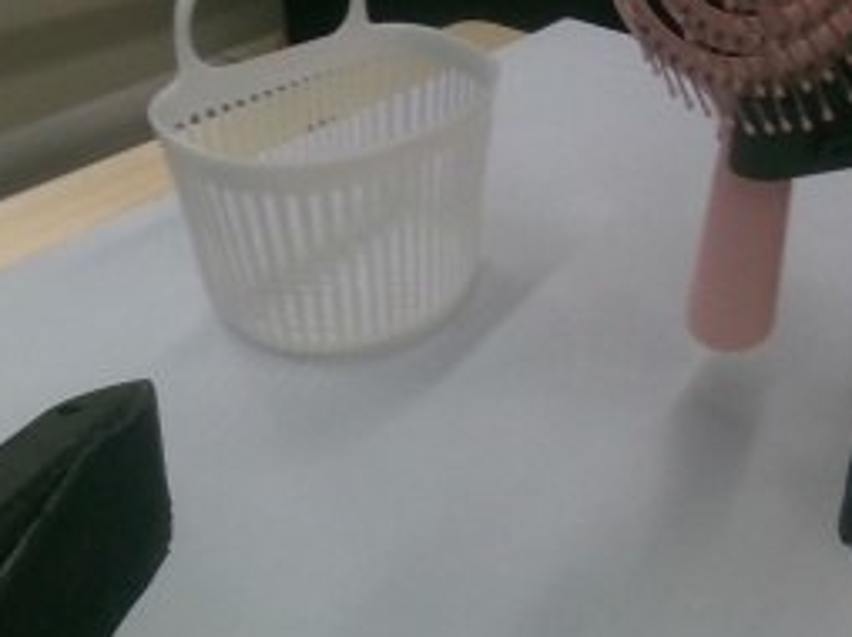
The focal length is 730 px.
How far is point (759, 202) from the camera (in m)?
0.207
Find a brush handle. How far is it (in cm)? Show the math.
Position in the image: (739, 253)
Endpoints: (700, 247), (779, 262)
Apparent size = sqrt((779 - 700)**2 + (262 - 247)**2) = 80 px
True size ~ 2.4 cm
Depth = focal length * true size / apparent size = 730 * 2.4 / 80 = 21.9 cm
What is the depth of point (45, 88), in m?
1.382
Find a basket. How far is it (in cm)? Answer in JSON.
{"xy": [330, 196], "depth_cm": 23.8}
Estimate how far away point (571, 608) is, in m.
0.219
